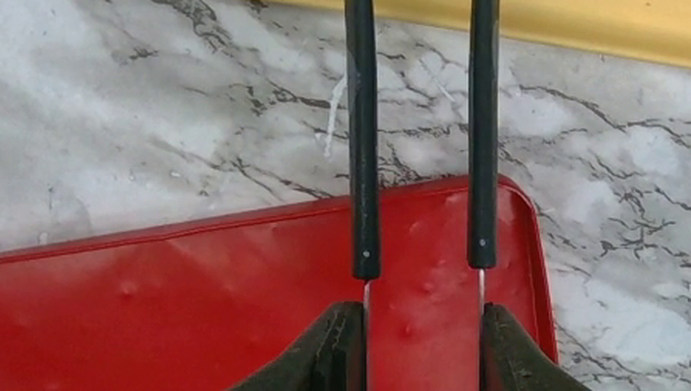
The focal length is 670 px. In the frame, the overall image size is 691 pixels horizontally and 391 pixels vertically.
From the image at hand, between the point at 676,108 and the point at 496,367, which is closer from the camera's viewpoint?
the point at 496,367

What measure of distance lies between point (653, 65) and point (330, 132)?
102 mm

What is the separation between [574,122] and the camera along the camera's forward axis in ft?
0.673

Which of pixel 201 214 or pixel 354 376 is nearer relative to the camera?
pixel 354 376

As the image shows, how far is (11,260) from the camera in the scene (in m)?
0.217

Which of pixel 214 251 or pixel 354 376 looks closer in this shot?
pixel 354 376

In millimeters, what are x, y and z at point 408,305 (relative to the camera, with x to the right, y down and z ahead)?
(22, 37, 224)

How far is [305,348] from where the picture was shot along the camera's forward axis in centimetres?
11.2

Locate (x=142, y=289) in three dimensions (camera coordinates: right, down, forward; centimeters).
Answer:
(-6.4, 3.1, 22.5)

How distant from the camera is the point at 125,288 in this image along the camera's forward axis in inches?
8.88

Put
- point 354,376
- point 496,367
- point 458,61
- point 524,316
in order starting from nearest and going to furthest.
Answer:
point 496,367
point 354,376
point 458,61
point 524,316

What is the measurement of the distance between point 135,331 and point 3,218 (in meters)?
0.052

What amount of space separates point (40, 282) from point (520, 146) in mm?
157

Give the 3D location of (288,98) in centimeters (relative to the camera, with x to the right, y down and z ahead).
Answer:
(-1.6, -2.9, 20.7)

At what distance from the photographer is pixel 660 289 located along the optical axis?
0.725 feet

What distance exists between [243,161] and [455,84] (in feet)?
0.226

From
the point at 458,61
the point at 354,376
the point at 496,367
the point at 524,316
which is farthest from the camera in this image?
the point at 524,316

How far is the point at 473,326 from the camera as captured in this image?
8.90 inches

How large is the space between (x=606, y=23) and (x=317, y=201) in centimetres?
10.3

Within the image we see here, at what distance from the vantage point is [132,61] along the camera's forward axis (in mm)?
206

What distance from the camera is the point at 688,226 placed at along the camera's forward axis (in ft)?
0.702

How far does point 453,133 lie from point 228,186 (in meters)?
0.072

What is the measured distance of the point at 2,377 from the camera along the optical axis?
0.773ft
